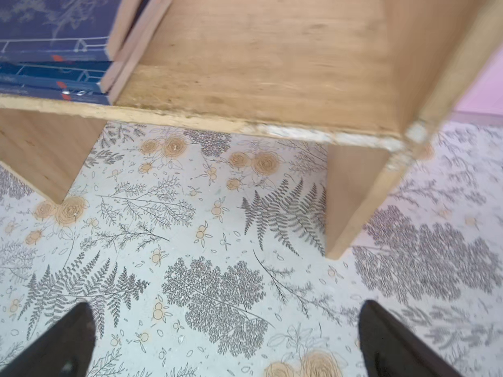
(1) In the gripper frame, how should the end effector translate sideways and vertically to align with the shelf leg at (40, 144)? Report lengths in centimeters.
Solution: 24.9 centimeters left; 5.1 centimeters down
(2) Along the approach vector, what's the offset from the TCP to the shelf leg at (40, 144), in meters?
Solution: 0.269 meters
